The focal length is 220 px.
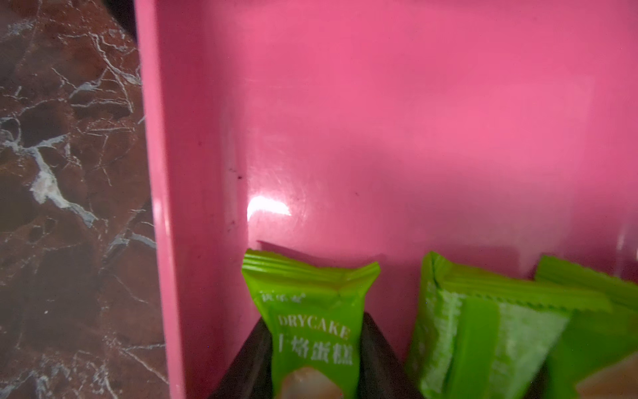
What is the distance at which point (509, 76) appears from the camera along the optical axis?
0.077 metres

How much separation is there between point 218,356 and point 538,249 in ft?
0.423

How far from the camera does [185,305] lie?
7.4 cm

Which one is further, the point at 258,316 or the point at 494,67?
the point at 258,316

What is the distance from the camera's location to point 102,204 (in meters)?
0.166

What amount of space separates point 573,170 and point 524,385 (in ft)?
0.224

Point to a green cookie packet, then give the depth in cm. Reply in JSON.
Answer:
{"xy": [311, 311], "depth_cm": 7.6}

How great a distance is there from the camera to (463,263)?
8.7cm

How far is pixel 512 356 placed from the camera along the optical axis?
2.69 inches

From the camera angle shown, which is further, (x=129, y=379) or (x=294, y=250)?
(x=129, y=379)

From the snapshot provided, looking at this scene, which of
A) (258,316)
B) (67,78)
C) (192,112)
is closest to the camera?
(192,112)

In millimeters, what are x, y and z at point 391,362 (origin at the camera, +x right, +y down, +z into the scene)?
(23, 46, 66)

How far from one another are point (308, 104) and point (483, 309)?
0.086 meters

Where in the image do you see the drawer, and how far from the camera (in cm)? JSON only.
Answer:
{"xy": [380, 121], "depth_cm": 8.4}

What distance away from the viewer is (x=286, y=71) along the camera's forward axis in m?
0.084

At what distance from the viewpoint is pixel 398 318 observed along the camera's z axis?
0.093 m

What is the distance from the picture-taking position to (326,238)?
0.092 meters

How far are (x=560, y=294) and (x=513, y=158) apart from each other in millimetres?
42

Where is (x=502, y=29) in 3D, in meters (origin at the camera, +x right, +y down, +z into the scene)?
(0.064, -0.053, 0.075)
